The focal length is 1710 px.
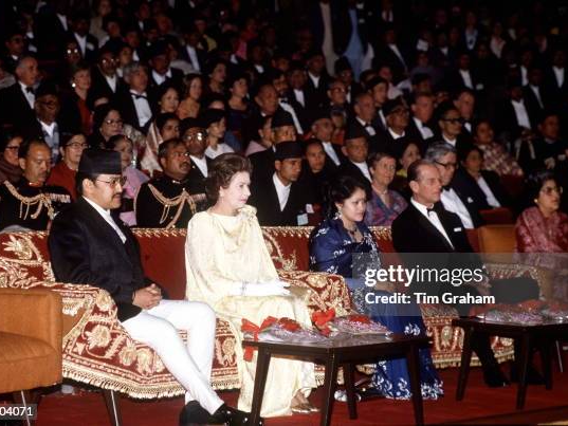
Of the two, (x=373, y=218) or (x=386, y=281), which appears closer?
(x=386, y=281)

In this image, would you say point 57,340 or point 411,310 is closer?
point 57,340

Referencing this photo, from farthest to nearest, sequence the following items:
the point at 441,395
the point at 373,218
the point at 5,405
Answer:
the point at 373,218, the point at 441,395, the point at 5,405

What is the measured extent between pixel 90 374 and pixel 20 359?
2.51 ft

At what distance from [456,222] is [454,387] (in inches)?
52.7

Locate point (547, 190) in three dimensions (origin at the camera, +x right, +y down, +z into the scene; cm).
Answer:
(200, -17, 1298)

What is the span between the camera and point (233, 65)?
1880 cm

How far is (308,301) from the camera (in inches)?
410

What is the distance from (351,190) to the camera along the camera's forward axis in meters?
10.6

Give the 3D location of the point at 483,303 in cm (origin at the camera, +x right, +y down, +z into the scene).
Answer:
(133, 61, 1140)

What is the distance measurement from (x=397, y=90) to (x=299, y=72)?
179cm

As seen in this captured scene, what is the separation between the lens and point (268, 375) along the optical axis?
969 centimetres

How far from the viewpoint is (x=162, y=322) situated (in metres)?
8.73

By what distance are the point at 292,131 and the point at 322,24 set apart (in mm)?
7756

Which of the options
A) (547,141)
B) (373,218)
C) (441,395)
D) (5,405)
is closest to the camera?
(5,405)

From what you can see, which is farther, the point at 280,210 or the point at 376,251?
the point at 280,210

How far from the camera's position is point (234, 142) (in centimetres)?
1632

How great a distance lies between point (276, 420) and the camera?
9404 mm

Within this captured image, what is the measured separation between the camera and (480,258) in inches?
474

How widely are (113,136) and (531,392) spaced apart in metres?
3.87

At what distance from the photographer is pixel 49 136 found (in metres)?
14.5

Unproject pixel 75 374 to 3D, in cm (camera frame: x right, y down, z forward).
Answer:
(-107, 83, 875)

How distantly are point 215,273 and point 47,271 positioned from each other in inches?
38.2
